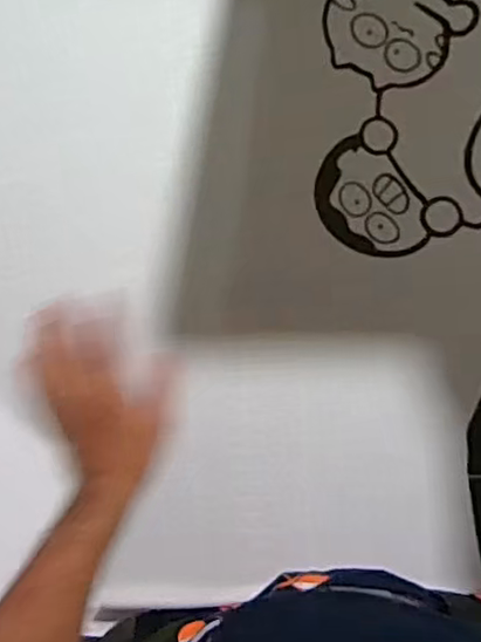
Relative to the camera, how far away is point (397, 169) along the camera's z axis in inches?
25.54

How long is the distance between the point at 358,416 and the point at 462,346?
10.7 cm

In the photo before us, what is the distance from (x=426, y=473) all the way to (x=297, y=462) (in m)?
0.111

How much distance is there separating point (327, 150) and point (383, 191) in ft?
0.201

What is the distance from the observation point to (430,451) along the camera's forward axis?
2.122 ft

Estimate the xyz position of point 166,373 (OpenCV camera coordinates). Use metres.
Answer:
(-0.071, 0.049, 0.631)

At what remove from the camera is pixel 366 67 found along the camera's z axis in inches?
25.53

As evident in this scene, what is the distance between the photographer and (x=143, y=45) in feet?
2.138

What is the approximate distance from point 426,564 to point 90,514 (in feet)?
0.989

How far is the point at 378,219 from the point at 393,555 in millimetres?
299

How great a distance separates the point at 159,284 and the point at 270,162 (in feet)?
0.487

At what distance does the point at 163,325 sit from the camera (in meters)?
0.633

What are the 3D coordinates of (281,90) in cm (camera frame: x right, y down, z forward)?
(3.1, -20.5, 64.7)

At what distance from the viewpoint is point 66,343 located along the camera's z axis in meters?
0.615

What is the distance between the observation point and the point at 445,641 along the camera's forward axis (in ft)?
1.450

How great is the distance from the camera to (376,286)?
65.4 cm

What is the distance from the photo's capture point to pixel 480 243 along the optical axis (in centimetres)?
64.6

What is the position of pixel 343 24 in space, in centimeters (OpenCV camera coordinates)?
(8.4, -26.0, 65.0)
